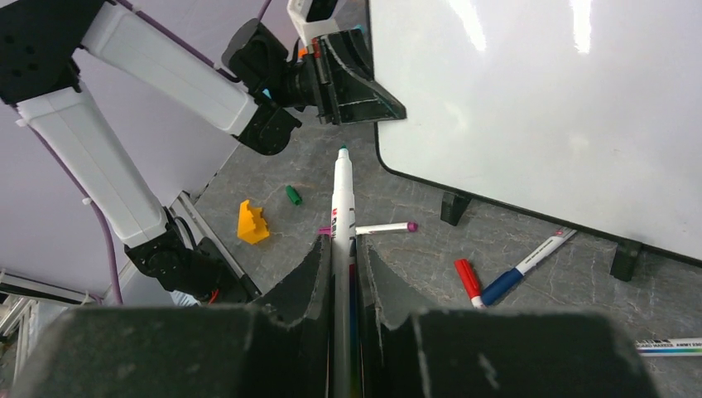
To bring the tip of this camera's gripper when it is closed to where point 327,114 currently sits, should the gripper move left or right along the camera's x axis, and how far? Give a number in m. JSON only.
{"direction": "left", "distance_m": 0.024}

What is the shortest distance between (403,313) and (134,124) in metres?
0.78

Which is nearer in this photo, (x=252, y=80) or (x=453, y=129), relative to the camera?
(x=453, y=129)

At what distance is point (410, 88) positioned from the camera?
0.36 meters

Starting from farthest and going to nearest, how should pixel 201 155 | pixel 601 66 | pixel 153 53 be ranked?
1. pixel 201 155
2. pixel 153 53
3. pixel 601 66

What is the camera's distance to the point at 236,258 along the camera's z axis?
1.883 feet

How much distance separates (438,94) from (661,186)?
0.604ft

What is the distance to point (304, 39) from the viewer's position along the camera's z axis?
40.6 cm

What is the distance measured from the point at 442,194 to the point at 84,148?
391 mm

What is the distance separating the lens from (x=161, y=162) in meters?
0.75

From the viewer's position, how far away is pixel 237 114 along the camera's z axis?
43.3cm

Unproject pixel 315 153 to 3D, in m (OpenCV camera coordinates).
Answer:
(-0.054, -0.076, 0.582)

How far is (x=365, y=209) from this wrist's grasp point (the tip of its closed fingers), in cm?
31.6

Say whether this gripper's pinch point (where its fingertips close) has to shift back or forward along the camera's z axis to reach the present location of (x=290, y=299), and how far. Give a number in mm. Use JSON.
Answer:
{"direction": "back", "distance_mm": 69}

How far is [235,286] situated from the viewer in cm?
52.4

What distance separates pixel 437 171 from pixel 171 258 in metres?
0.36

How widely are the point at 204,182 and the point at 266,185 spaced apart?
27.6cm

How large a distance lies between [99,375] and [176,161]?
2.696ft

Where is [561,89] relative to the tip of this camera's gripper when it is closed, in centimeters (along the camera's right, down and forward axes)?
(15.3, -9.6, 10.4)

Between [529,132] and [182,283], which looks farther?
[182,283]

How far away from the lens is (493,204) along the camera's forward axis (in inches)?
13.47

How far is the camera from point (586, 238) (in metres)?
0.30

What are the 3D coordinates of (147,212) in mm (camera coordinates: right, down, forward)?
(-249, 15, 440)

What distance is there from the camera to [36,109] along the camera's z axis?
338 mm

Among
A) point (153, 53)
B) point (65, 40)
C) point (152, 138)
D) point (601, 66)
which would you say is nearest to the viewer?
point (601, 66)

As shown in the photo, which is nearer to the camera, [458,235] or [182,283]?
[458,235]

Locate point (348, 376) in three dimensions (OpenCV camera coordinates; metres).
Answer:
(0.000, 0.047, 0.096)
